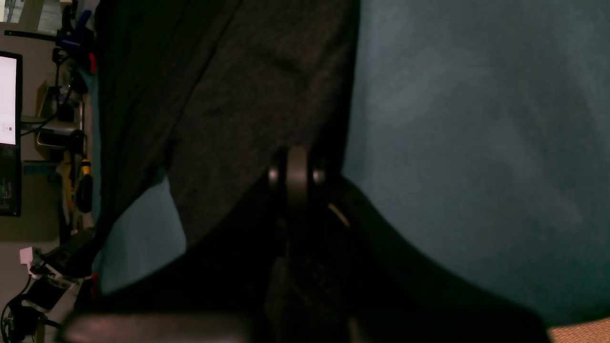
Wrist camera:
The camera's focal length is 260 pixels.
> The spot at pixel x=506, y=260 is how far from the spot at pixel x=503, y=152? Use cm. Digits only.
3.6
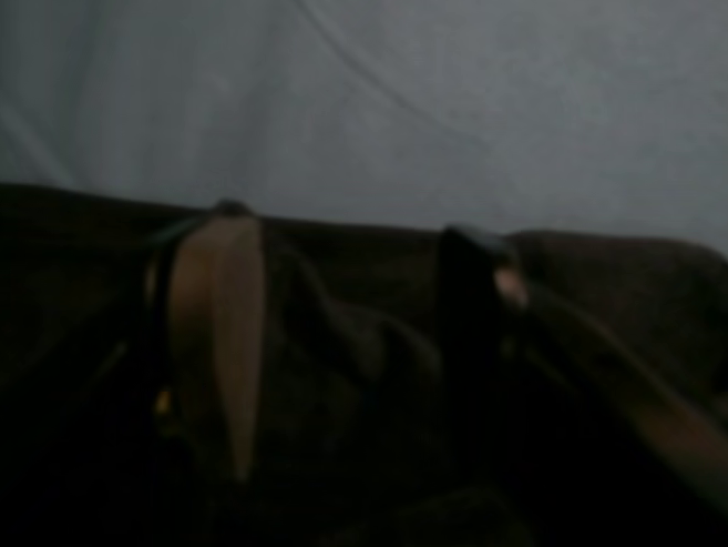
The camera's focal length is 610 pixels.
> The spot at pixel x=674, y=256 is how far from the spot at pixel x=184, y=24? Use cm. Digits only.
21.7
